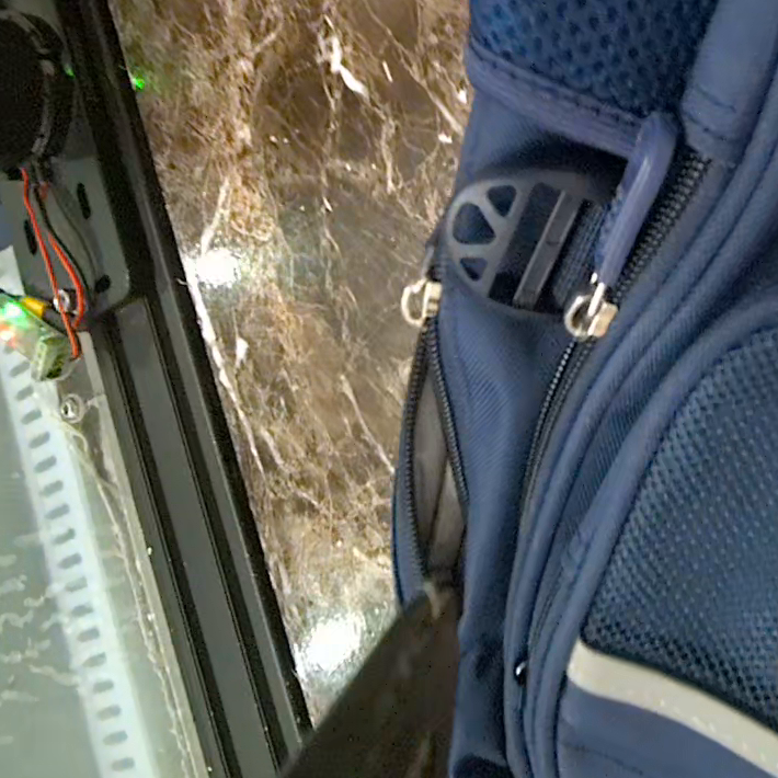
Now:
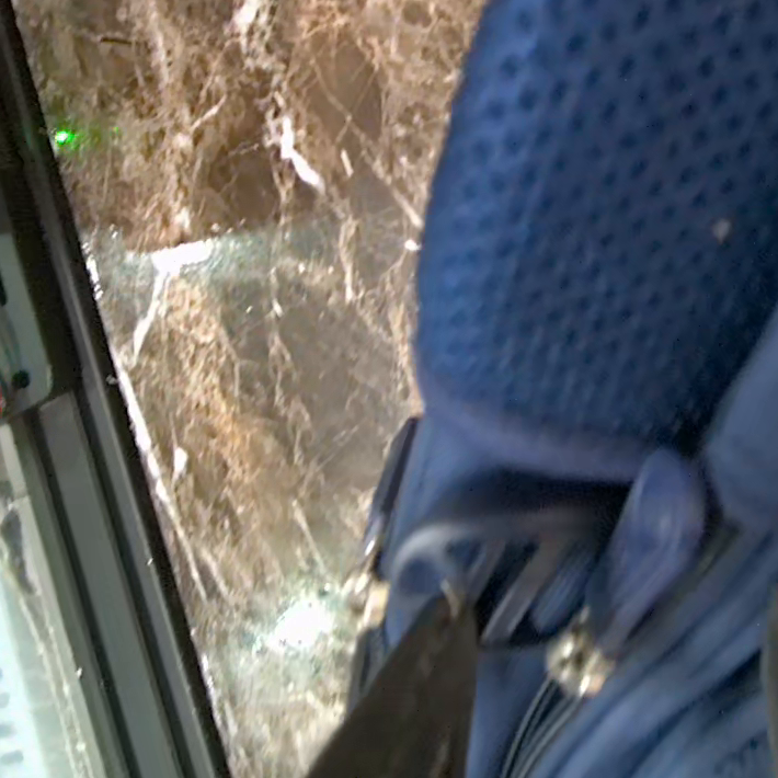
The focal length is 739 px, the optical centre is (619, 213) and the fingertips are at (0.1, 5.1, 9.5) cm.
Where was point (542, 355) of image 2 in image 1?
[559, 20]
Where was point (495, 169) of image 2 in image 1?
out of view
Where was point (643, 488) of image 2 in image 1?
[638, 145]
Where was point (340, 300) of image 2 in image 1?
[382, 192]
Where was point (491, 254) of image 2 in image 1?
out of view
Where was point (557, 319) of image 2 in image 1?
out of view
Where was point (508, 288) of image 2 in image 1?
out of view
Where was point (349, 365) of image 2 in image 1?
[390, 248]
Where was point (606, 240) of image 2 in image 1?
out of view
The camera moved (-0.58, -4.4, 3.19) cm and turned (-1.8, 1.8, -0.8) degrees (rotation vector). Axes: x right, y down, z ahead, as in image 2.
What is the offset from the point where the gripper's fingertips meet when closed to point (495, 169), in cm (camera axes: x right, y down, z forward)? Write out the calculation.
In image 1: out of view, so can't triangulate
Depth ≈ 7.5 cm
Right of the camera = (x - centre x) × depth / focal length = (495 - 619) × 7.5 / 739 = -1.3 cm
Down from the camera = (y - centre y) × depth / focal length = (169 - 213) × 7.5 / 739 = -0.4 cm
Offset = (right, down, depth) - fingertips = (-1.3, -0.4, 7.5) - (0.1, 5.1, 9.5) = (-1.4, -5.5, -2.0) cm
Between the fingers? no
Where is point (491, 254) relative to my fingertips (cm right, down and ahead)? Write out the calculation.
In image 1: out of view, so can't triangulate
Depth ≈ 7.9 cm
Right of the camera = (x - centre x) × depth / focal length = (491 - 619) × 7.9 / 739 = -1.4 cm
Down from the camera = (y - centre y) × depth / focal length = (254 - 213) × 7.9 / 739 = 0.4 cm
Offset = (right, down, depth) - fingertips = (-1.4, 0.4, 7.9) - (0.1, 5.1, 9.5) = (-1.5, -4.7, -1.6) cm
Between the fingers? no
